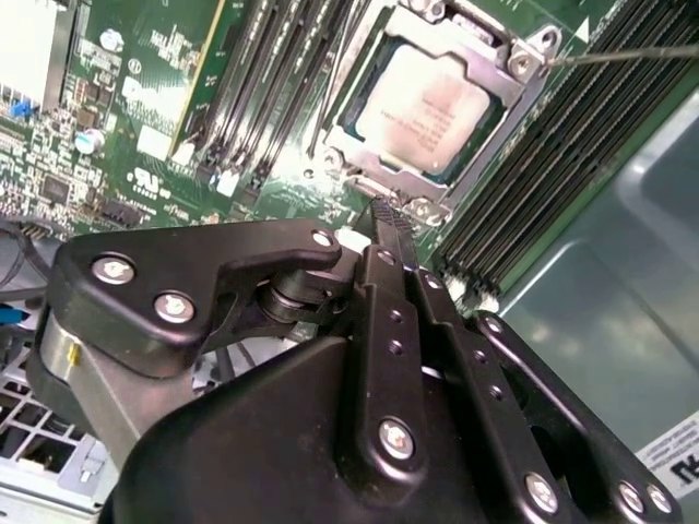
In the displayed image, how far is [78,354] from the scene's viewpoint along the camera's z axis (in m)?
0.070

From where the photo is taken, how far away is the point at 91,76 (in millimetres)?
177

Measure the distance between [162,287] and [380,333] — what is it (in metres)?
0.041

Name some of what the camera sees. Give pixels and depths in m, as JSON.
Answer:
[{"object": "dark metal-framed socket", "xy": [377, 164], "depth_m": 0.186}, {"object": "pale silvery square cpu", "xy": [431, 107], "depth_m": 0.171}]

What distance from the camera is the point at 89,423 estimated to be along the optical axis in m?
0.077

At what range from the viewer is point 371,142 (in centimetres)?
18.0

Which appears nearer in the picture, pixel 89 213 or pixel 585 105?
pixel 585 105

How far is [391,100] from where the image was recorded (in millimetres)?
171

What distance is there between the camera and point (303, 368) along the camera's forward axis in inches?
3.03

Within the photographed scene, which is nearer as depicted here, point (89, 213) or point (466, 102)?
point (466, 102)

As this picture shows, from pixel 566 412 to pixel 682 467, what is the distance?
0.057 meters

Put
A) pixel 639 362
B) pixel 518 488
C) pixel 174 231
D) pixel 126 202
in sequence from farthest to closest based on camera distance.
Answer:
pixel 126 202, pixel 639 362, pixel 174 231, pixel 518 488

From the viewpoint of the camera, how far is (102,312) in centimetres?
6.4

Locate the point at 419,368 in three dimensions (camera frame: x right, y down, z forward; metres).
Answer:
(0.013, 0.020, 0.081)

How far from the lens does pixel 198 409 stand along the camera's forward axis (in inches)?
2.40

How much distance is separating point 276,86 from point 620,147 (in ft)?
0.483

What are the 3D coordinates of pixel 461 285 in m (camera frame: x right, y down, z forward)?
(0.054, 0.012, 0.206)
